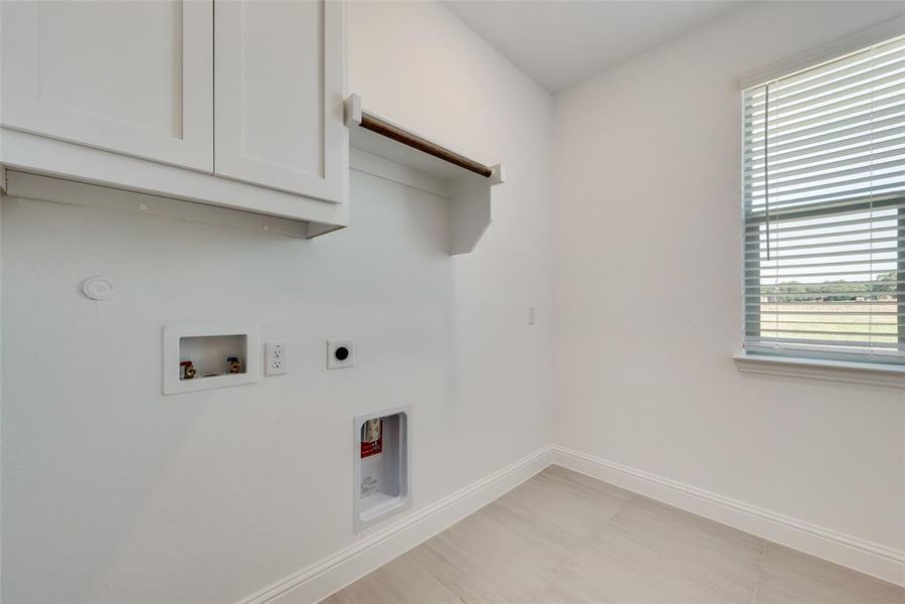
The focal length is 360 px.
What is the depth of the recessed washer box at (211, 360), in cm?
110.4
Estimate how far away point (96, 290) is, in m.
0.92
